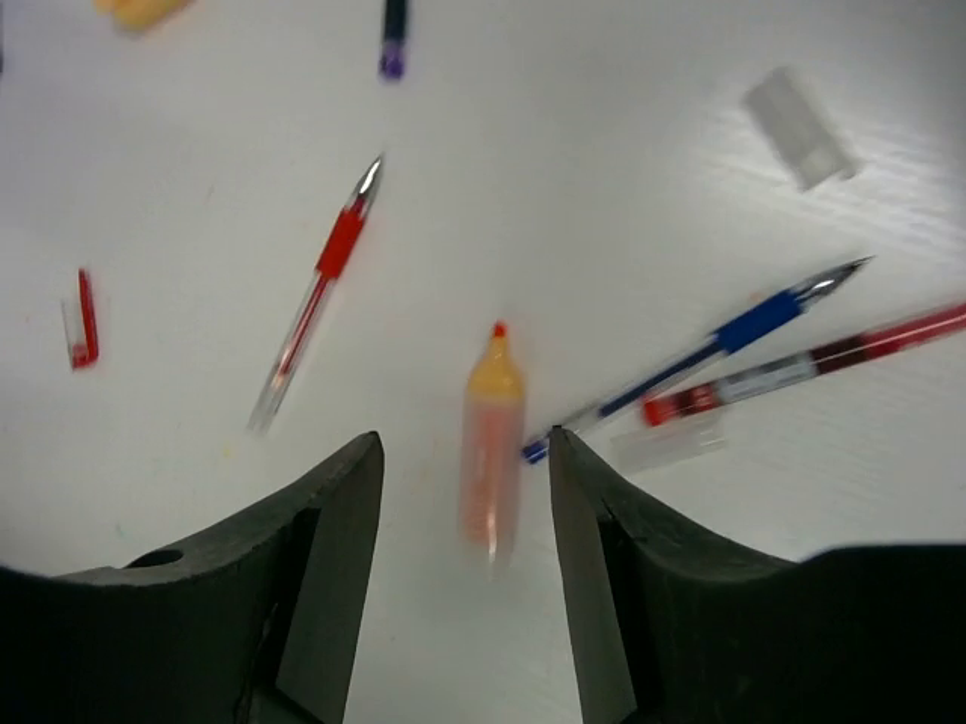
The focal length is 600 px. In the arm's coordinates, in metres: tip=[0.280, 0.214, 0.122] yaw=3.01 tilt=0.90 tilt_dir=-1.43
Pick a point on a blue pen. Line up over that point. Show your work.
Blue pen: at (790, 302)
Spot straight below the gripper: (545, 410)
Offset right in the picture ≈ 0.086 m
Offset up in the picture ≈ 0.040 m
Picture right, in the arm's axes = (cos(yaw), sin(yaw)) = (cos(3.01), sin(3.01)) = (-0.991, 0.131)
Picture up, in the arm's axes = (-sin(yaw), cos(yaw)) = (-0.131, -0.991)
Move = offset right × picture right + offset up × picture up = 0.086 × (-0.991, 0.131) + 0.040 × (-0.131, -0.991) = (-0.090, -0.028) m
New position = tip + move = (0.280, 0.214) + (-0.090, -0.028) = (0.190, 0.186) m
Length of the move = √((-0.090)² + (-0.028)²) = 0.094 m
Already lined up (within 0.02 m)? 0.094 ≥ 0.02, so no
